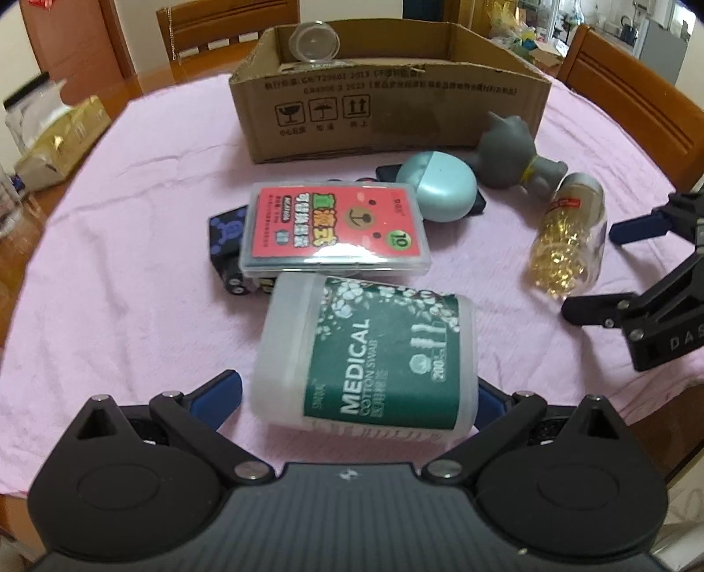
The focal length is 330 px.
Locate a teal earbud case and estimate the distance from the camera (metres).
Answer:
[440, 188], 0.179 metres

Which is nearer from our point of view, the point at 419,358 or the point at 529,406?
the point at 529,406

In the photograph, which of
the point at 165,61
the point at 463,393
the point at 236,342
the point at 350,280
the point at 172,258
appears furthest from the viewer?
the point at 165,61

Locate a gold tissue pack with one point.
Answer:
(61, 145)

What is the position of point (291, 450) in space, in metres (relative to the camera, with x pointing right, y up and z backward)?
(-0.025, -0.070, -0.135)

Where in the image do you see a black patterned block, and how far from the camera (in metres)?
(226,237), 0.166 metres

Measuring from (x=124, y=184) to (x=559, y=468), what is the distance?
1.165 feet

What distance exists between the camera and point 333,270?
5.73 inches

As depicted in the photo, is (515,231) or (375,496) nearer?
(375,496)

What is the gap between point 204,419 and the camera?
102 mm

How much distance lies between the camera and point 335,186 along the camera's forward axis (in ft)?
0.542

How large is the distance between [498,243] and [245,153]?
0.215 m

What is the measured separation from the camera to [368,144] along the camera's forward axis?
0.786ft

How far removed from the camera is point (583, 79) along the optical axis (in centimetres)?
41.3

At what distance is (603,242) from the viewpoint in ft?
0.509

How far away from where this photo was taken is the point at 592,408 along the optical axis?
7.3 centimetres

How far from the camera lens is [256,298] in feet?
0.586

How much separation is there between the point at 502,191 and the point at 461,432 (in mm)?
191

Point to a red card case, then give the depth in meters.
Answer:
(334, 226), 0.152 meters

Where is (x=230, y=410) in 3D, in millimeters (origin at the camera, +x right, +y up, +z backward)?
(-49, -48, -124)

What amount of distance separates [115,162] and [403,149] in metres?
0.306

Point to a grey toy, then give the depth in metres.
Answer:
[510, 154], 0.196 metres

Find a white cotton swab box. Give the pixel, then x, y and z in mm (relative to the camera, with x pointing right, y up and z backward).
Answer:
(364,357), at (6, -22, -115)
